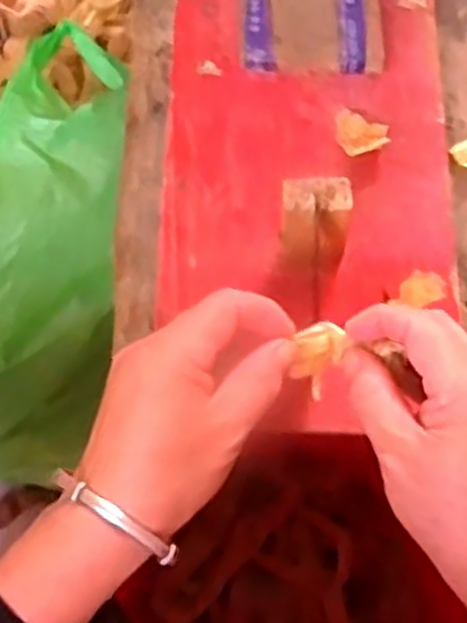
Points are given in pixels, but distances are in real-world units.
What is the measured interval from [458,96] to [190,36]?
0.571 feet

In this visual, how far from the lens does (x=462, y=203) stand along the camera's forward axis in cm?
45.4

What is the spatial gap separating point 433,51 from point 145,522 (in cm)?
33.3

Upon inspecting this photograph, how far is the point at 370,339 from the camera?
0.356 metres

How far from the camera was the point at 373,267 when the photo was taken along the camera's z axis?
436 millimetres

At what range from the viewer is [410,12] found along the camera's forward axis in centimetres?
48.3

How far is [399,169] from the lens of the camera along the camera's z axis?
45.5 cm

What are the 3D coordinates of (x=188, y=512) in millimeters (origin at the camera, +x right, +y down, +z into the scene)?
(-18, 82, 327)

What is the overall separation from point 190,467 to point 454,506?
10.6 centimetres

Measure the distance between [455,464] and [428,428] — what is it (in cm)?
1.8

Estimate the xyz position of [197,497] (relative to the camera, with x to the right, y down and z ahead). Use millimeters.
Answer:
(-14, 76, 328)

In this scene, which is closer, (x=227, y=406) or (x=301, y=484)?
(x=227, y=406)

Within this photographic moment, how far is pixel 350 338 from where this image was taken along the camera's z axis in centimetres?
36.1

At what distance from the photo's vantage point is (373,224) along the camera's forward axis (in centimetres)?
44.7

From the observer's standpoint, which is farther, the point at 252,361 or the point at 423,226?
the point at 423,226

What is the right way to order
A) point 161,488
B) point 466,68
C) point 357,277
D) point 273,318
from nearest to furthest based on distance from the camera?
1. point 161,488
2. point 273,318
3. point 357,277
4. point 466,68

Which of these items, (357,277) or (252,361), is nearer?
(252,361)

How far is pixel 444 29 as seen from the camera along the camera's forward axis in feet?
1.603

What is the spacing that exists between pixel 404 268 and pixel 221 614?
0.716ft

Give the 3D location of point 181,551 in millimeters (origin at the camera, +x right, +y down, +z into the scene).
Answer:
(-29, 134, 454)

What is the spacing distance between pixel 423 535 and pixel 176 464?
104 millimetres

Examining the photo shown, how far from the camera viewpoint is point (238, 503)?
0.465 metres

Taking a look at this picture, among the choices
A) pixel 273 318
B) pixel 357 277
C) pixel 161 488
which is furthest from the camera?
pixel 357 277
